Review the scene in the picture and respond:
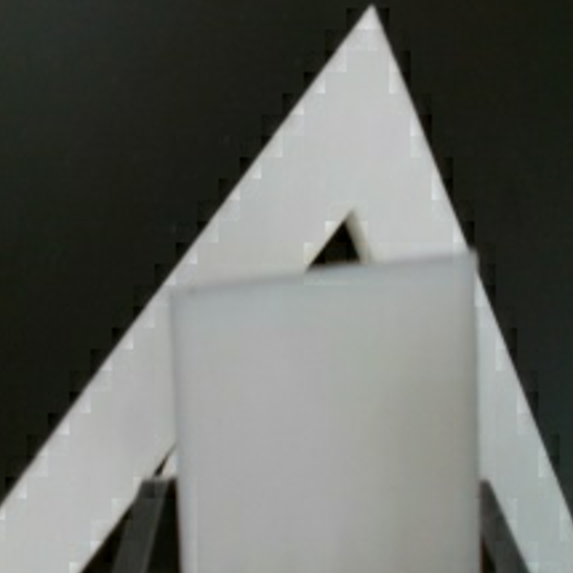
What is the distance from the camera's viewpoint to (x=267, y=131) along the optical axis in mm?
134

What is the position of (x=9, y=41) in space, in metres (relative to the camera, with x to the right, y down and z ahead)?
(-0.085, -0.042, 0.129)

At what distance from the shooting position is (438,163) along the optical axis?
0.14 meters

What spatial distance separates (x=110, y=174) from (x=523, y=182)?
5.24 inches

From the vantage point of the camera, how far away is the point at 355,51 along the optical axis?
0.347ft

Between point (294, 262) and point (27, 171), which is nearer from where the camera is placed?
point (294, 262)

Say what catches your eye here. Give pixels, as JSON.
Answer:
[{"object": "leg", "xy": [323, 414]}]

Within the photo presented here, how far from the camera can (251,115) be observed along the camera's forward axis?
0.13 metres

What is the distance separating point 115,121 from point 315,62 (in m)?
0.06

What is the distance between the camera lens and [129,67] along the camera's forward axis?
13.1cm

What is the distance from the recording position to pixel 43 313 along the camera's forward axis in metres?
0.14

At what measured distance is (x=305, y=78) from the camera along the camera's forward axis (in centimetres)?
13.3

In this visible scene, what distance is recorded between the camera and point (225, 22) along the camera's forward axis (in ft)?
0.43

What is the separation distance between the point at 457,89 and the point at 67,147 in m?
0.12

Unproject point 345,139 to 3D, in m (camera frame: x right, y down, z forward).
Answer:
(0.015, -0.021, 0.107)

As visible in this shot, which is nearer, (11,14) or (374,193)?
(374,193)
